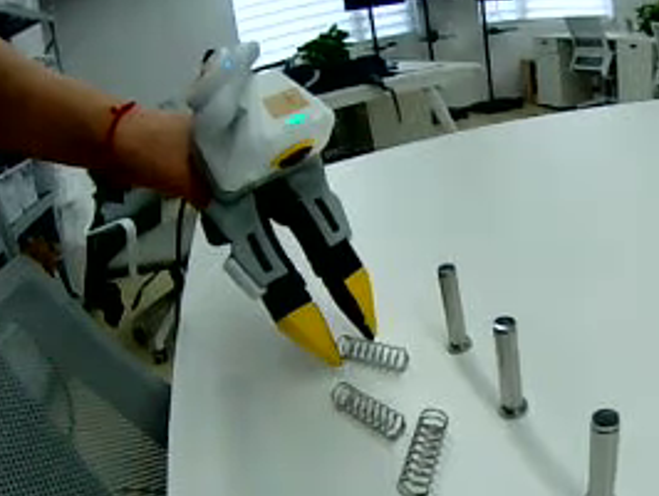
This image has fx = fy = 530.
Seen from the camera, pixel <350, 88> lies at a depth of 228.5 centimetres.
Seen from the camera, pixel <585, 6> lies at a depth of 466.1 centimetres.
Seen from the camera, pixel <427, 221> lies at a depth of 55.9 centimetres.
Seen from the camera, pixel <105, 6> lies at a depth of 410.1 centimetres.
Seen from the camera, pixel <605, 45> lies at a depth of 372.0 centimetres.
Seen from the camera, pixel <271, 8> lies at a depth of 441.4 centimetres.
